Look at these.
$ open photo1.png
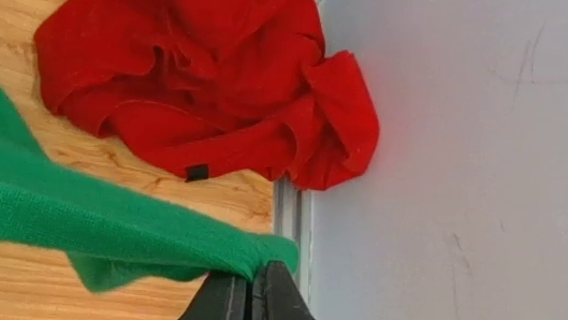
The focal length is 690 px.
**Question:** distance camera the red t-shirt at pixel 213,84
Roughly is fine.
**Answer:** roughly 0.51 meters

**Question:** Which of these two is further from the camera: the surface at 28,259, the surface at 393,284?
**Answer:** the surface at 393,284

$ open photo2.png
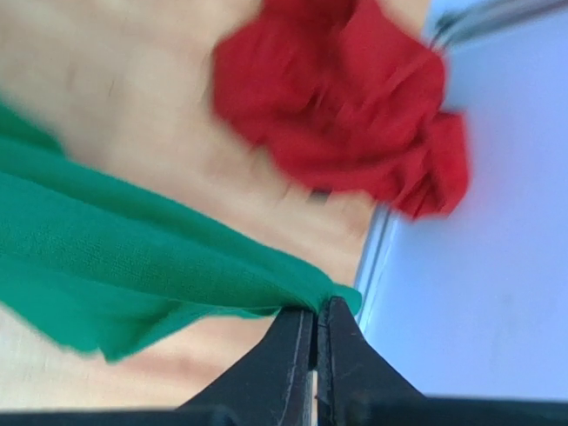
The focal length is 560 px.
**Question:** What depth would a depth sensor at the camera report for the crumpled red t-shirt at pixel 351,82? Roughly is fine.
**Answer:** roughly 0.47 meters

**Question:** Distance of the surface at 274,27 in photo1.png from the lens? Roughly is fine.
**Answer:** roughly 0.55 meters

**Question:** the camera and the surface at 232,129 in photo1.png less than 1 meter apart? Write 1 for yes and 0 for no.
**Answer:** 1

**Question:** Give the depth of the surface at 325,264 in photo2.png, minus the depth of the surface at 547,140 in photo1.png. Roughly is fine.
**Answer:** 0.10 meters

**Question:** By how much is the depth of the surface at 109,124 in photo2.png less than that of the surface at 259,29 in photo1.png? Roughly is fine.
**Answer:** 0.09 meters

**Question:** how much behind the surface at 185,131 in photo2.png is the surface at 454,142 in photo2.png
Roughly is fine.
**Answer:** roughly 0.08 meters

